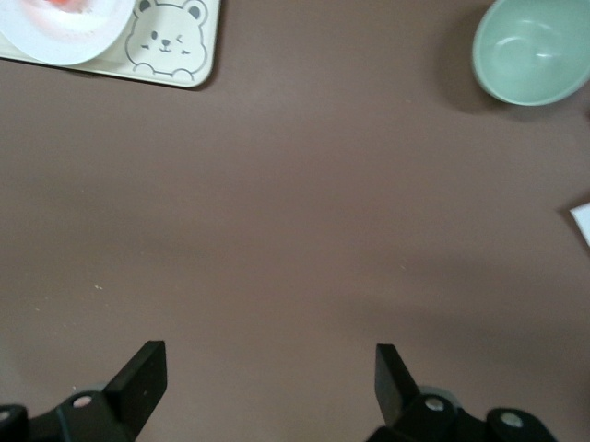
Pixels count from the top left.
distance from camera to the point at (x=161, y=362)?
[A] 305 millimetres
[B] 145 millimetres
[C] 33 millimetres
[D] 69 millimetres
B
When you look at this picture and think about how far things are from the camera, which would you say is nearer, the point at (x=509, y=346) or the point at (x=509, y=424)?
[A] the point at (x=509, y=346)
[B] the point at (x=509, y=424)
B
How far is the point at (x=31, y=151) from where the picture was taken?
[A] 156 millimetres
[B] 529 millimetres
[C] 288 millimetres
B
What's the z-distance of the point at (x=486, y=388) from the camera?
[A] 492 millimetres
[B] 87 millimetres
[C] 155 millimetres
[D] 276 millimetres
A
